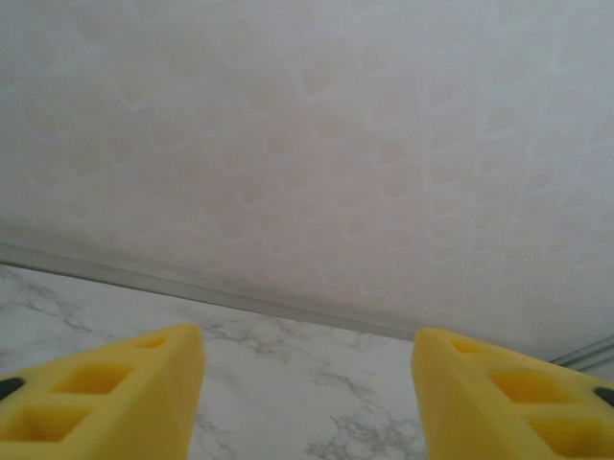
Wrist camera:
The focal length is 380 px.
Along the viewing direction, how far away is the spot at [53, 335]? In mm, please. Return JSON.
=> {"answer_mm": 396}
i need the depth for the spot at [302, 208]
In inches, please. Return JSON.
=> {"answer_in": 15.9}
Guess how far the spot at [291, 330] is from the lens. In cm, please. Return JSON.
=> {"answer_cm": 53.4}
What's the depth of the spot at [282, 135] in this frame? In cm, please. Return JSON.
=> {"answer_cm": 33.1}
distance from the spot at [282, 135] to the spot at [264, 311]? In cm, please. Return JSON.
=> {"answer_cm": 28.8}
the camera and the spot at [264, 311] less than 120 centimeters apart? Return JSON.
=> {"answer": true}
